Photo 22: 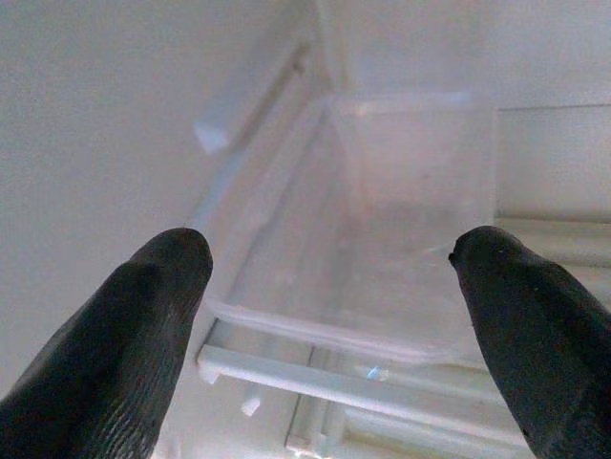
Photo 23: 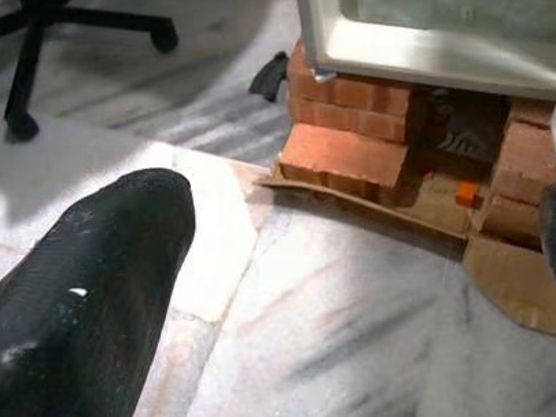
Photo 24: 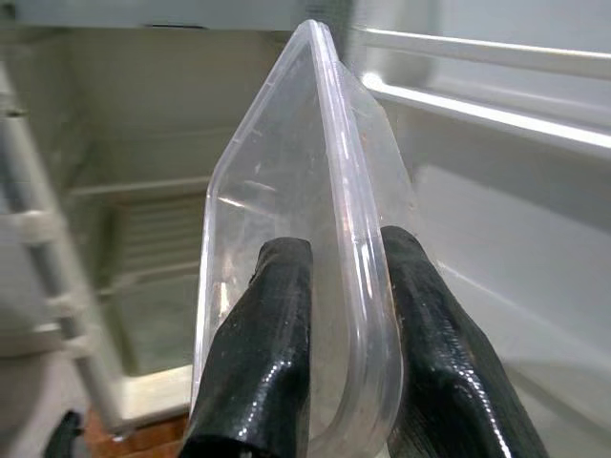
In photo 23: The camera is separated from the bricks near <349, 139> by 925 millimetres.
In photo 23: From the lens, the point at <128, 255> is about 75 millimetres away.
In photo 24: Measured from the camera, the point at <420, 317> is 62 millimetres away.
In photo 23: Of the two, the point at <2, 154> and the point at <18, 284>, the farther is the point at <2, 154>.
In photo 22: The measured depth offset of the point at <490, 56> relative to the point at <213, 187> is 59 millimetres.
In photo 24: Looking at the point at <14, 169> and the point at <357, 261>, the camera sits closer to the point at <357, 261>.
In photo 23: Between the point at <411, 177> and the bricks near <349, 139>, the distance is 123 millimetres.
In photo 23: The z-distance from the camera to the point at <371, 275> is 868 millimetres.
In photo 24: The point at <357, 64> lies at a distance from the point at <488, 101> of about 131 millimetres.
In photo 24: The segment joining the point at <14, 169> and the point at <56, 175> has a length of 98 millimetres.
